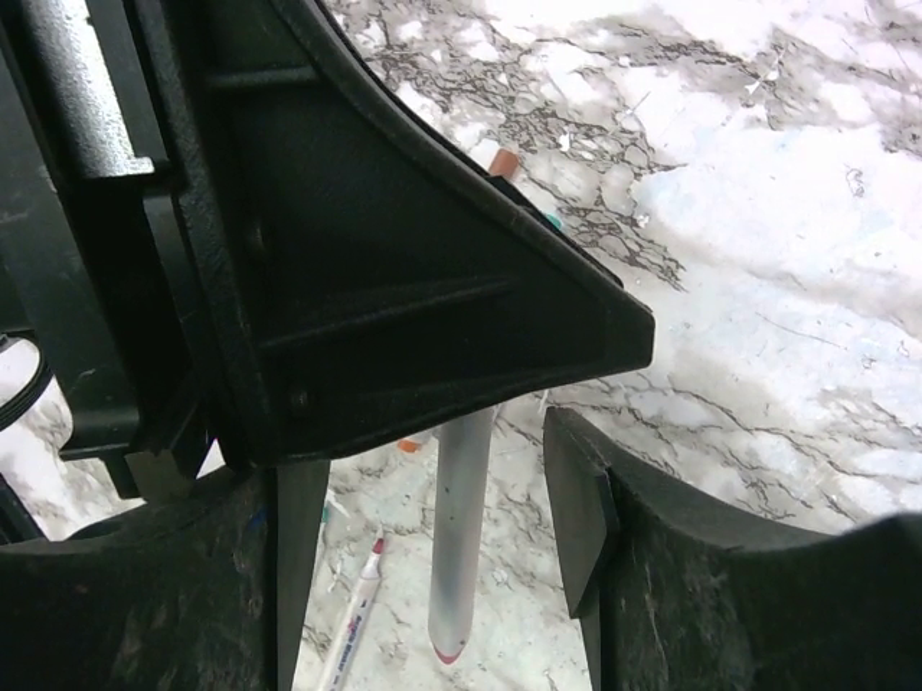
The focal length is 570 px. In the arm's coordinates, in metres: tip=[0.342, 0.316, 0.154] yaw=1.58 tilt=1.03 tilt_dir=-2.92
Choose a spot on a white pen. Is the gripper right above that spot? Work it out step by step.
White pen: pixel (466, 435)
Where the gripper would land: (437, 417)
Gap right in the picture: about 0.004 m
Gap up in the picture: about -0.005 m
Picture right, in the arm's axes = (cos(yaw), sin(yaw)) = (cos(1.58), sin(1.58)) = (-0.009, 1.000)
Picture up, in the arm's axes = (-sin(yaw), cos(yaw)) = (-1.000, -0.009)
Move = gap right * picture right + gap up * picture up = 0.004 * (-0.009, 1.000) + (-0.005) * (-1.000, -0.009) = (0.005, 0.004) m
Goal = tip + move = (0.342, 0.316) + (0.005, 0.004) = (0.347, 0.320) m
Length of the move = sqrt(0.005^2 + 0.004^2) = 0.006 m
Lined up (within 0.02 m)? 0.006 < 0.02, so yes
